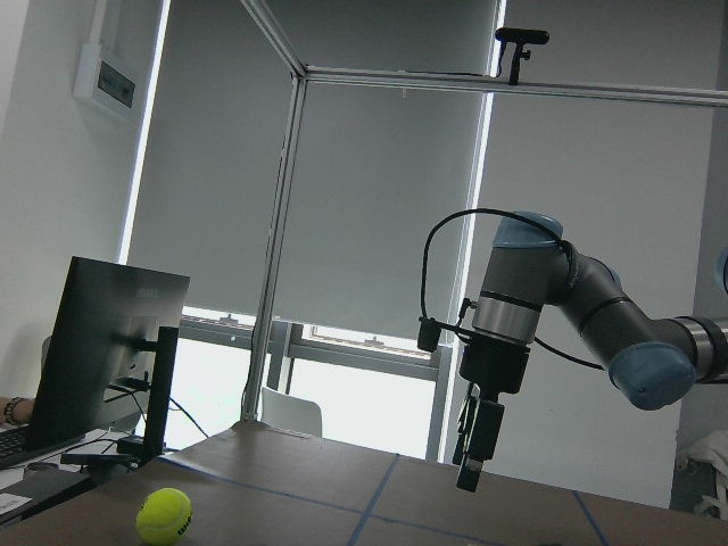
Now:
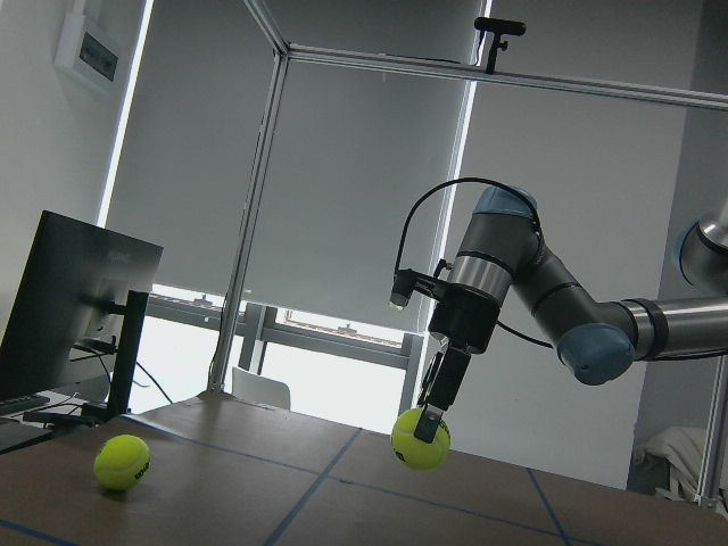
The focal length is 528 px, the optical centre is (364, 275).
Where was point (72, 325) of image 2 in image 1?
[105, 367]
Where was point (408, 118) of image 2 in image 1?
[426, 127]
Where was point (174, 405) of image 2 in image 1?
[209, 440]
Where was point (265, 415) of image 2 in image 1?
[301, 445]
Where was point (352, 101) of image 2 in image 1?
[368, 113]
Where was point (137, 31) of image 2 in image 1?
[152, 56]
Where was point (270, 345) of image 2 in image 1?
[297, 361]
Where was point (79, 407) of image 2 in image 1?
[114, 443]
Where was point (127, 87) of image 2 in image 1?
[145, 111]
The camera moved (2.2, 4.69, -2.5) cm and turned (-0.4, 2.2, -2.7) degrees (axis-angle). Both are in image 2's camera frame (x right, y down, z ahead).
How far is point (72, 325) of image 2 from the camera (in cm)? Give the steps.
Match in image 1: (105, 367)
Lens distortion: small
Corrected for the turn = (105, 367) rotated by (0.4, -2.2, 2.7) degrees = (76, 352)
Shift in y = 352 − 325 = 27 px
Pixels from centre = 352 − 275 = 77 px
Depth = (focal length × move down − pixels from centre × move ahead) / shift = (528 × 4.69 − 77 × (-2.5)) / 27 = (2476.32 − (-192.5)) / 27 = 2668.82 / 27 = 98.8 cm
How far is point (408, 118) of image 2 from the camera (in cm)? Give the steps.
Match in image 1: (426, 127)
Lens distortion: small
Corrected for the turn = (426, 127) rotated by (0.4, -2.2, 2.7) degrees = (413, 126)
Shift in y = 126 − 118 = 8 px, too small to triangulate
Depth ≈ 259.9 cm
